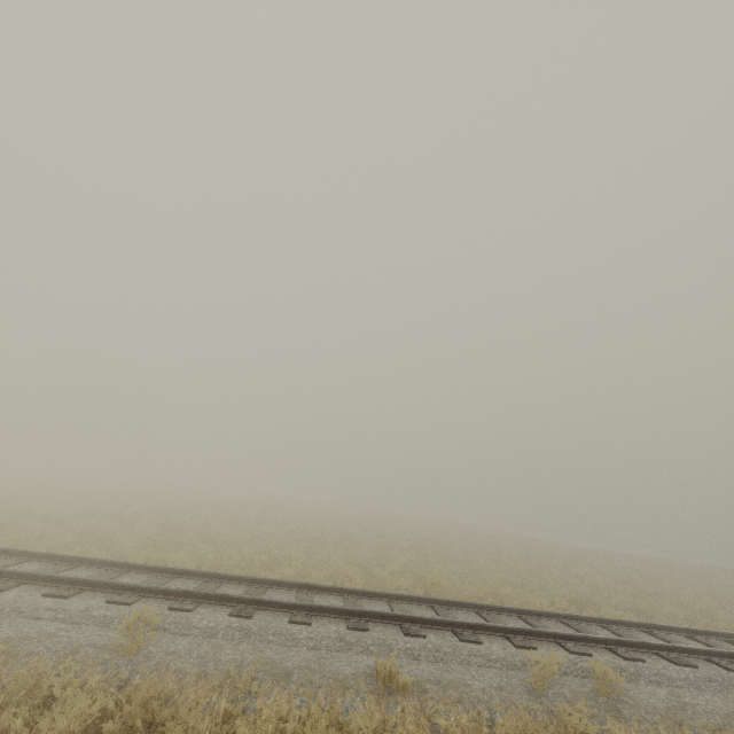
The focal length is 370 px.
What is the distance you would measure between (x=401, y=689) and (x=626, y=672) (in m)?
4.53

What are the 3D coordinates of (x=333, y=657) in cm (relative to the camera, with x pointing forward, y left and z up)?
(593, 55, -470)

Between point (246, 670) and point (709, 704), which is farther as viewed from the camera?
point (709, 704)

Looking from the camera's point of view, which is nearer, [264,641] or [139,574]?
[264,641]

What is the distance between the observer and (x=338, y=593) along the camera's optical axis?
866 cm

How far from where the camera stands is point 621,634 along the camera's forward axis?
27.8 ft

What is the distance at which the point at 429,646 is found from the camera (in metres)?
6.57

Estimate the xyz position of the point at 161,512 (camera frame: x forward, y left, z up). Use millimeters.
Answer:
(20922, 11736, -8271)

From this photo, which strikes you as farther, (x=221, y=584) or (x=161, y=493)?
(x=161, y=493)

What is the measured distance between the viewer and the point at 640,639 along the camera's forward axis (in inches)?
328

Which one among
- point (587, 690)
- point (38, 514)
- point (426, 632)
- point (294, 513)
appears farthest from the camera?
point (294, 513)

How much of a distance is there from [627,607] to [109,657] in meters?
15.8

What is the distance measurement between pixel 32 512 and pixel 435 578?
18010mm

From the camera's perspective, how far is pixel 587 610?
11469 millimetres

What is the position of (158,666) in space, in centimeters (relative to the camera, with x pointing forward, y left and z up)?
(510, 289, -417)

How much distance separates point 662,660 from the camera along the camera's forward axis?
24.1 feet

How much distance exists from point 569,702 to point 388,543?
17550 mm

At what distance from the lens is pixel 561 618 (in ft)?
29.5

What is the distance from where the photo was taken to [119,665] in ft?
16.5

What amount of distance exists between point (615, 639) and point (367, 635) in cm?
523

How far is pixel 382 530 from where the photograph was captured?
27203 millimetres

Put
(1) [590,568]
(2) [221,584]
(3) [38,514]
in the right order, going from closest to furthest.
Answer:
1. (2) [221,584]
2. (3) [38,514]
3. (1) [590,568]
